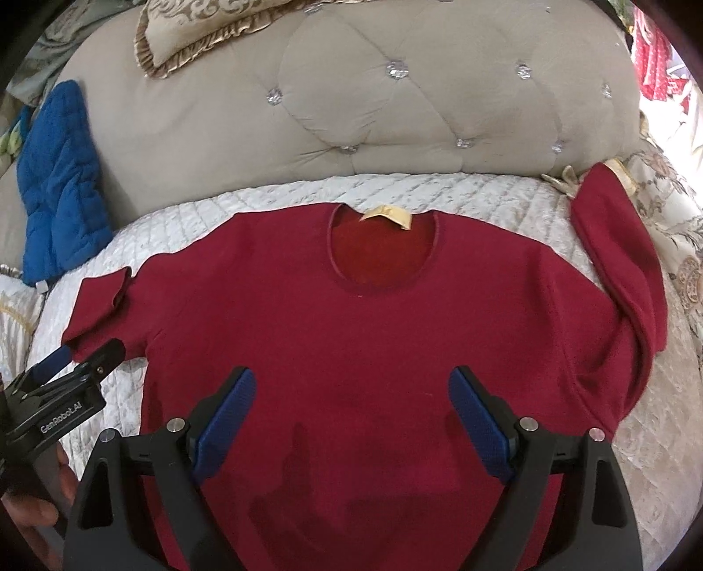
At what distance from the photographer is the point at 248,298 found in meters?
0.216

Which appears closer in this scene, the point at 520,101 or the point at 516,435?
the point at 516,435

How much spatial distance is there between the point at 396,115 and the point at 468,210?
0.484ft

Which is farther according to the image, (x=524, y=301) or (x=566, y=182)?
(x=566, y=182)

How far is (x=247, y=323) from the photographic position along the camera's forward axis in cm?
20.0

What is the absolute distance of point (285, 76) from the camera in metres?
0.253

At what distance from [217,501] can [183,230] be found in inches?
13.80

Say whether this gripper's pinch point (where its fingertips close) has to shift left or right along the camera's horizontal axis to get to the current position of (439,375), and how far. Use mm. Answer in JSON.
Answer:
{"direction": "right", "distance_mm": 52}

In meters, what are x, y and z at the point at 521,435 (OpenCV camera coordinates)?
(0.052, 0.043, 0.063)

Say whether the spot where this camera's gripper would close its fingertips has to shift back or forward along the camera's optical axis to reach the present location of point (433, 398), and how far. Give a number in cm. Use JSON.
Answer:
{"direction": "forward", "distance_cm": 2.0}

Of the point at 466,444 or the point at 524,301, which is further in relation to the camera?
the point at 524,301

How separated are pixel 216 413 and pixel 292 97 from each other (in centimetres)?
35.5

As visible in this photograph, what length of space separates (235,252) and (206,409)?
0.200 m

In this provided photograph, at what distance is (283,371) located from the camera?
174 mm

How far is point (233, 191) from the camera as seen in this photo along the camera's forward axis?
0.380 m

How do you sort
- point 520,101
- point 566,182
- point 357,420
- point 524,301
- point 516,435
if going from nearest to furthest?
point 516,435 < point 357,420 < point 524,301 < point 520,101 < point 566,182

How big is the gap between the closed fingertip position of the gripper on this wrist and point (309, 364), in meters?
0.056

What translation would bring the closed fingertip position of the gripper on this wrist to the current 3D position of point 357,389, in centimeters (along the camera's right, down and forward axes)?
(0.2, 2.2, 3.2)

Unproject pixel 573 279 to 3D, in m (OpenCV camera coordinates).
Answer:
(0.189, -0.014, 0.175)

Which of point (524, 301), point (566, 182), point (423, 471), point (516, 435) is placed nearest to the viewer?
point (516, 435)

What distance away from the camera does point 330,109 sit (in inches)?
11.01

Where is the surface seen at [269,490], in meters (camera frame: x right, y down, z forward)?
(-0.050, 0.119, 0.127)

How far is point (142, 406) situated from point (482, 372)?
0.893 feet

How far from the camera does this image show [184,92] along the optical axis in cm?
26.5

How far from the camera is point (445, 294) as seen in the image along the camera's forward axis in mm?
195

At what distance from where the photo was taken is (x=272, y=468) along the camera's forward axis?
0.448 feet

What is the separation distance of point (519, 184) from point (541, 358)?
0.269 meters
